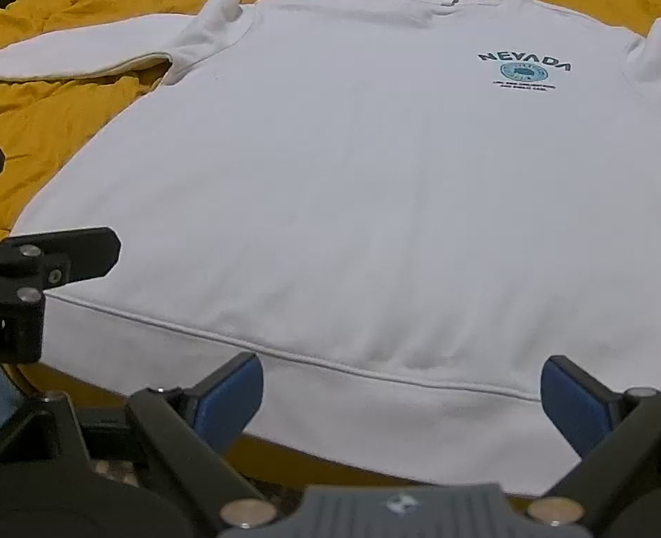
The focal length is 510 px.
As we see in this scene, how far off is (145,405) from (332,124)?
395mm

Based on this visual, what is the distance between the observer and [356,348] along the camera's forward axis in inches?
11.77

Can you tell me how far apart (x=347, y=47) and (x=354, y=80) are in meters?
0.084

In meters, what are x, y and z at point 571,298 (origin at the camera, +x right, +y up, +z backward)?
(0.149, -0.021, -0.301)

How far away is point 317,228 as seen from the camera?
0.366 metres

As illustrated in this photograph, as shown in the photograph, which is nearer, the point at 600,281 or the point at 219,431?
the point at 219,431

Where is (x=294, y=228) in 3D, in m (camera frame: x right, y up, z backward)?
(-0.027, 0.029, -0.370)

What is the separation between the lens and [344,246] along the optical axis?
352 mm

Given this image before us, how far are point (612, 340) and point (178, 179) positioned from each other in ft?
1.147

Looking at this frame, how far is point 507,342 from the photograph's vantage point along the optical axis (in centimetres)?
29.0

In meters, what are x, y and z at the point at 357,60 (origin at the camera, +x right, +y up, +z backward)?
(0.024, 0.225, -0.535)

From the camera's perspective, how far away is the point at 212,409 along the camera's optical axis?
108 millimetres

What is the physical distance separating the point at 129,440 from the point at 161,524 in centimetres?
3.7

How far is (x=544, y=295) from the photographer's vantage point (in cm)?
30.6

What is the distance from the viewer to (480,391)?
0.899 ft

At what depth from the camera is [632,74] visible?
47.1 cm

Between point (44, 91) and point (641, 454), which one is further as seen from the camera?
point (44, 91)

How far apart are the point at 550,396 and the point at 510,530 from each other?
0.245 feet

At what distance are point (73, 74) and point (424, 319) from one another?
1.801ft

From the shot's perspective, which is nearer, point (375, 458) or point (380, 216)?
point (375, 458)

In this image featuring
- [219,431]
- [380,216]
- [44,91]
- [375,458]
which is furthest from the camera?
[44,91]

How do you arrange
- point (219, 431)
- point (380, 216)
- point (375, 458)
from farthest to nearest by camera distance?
point (380, 216)
point (375, 458)
point (219, 431)

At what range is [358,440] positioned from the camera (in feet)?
0.898
